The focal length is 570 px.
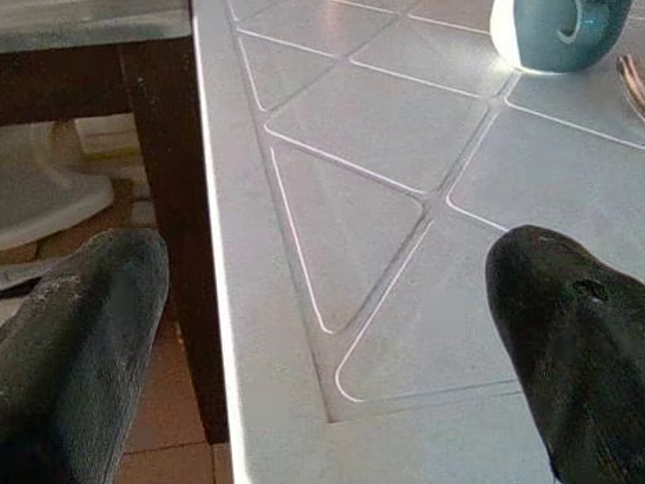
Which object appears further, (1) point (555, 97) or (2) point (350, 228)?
(1) point (555, 97)

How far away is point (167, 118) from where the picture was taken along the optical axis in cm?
51.1

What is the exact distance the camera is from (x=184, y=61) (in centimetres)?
47.1

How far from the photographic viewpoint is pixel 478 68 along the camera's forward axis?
1.175 feet

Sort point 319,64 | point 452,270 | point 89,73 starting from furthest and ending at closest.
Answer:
point 89,73 → point 319,64 → point 452,270

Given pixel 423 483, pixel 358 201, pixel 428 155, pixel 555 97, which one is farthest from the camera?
pixel 555 97

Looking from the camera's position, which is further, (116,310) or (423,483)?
(423,483)

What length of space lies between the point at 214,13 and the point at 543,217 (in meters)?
0.33

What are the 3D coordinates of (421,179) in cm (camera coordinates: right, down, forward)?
(4.6, -2.9, 26.0)

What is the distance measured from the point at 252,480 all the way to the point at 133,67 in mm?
410

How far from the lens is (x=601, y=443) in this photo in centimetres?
7.1

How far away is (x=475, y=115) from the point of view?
30.9 centimetres

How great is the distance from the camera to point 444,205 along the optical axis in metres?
0.24

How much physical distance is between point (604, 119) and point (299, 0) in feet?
0.92

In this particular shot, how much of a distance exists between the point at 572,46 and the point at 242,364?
26.9 cm

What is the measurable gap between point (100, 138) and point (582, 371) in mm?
1083

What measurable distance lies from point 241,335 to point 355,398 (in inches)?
1.76

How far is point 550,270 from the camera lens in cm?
8.6

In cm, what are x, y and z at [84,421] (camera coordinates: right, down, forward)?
(-2.8, 2.1, 6.6)

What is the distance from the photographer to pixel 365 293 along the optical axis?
202mm

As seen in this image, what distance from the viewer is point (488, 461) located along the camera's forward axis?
0.15 metres

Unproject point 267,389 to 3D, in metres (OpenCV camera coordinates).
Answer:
(-0.017, 0.045, 0.171)
